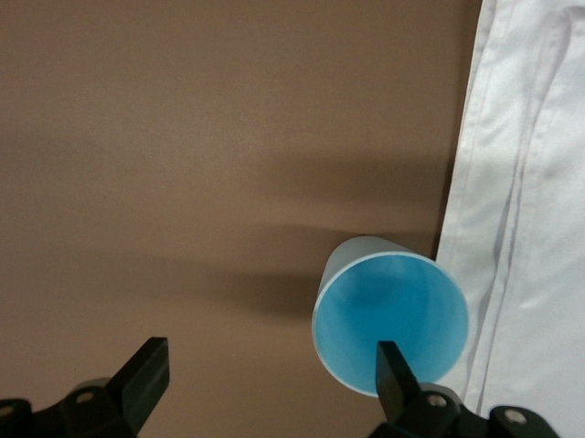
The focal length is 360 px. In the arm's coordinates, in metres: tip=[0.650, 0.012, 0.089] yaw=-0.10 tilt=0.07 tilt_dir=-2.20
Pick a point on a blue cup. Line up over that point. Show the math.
Blue cup: pixel (382, 292)
Spot straight below the gripper: (285, 289)
Offset right in the image ≈ 0.069 m
Offset up in the image ≈ -0.001 m
Image right, in the arm's axes = (cos(yaw), sin(yaw)) = (cos(-0.10), sin(-0.10)) = (0.995, -0.100)
Image up, in the arm's axes = (-sin(yaw), cos(yaw)) = (0.100, 0.995)
Move = offset right × image right + offset up × image up = 0.069 × (0.995, -0.100) + (-0.001) × (0.100, 0.995) = (0.069, -0.008) m
Target = tip + move = (0.650, 0.012) + (0.069, -0.008) = (0.719, 0.004) m
Distance to move = √(0.069² + (-0.008)²) = 0.069 m
Lined up before moving (within 0.02 m)? 0.069 ≥ 0.02, so no
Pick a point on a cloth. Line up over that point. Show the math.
Cloth: pixel (513, 245)
Spot straight below the gripper: (285, 289)
Offset right in the image ≈ 0.159 m
Offset up in the image ≈ 0.032 m
Image right, in the arm's axes = (cos(yaw), sin(yaw)) = (cos(-0.10), sin(-0.10)) = (0.995, -0.100)
Image up, in the arm's axes = (-sin(yaw), cos(yaw)) = (0.100, 0.995)
Move = offset right × image right + offset up × image up = 0.159 × (0.995, -0.100) + 0.032 × (0.100, 0.995) = (0.161, 0.016) m
Target = tip + move = (0.650, 0.012) + (0.161, 0.016) = (0.811, 0.028) m
Distance to move = √(0.161² + 0.016²) = 0.162 m
Lined up before moving (within 0.02 m)? 0.162 ≥ 0.02, so no
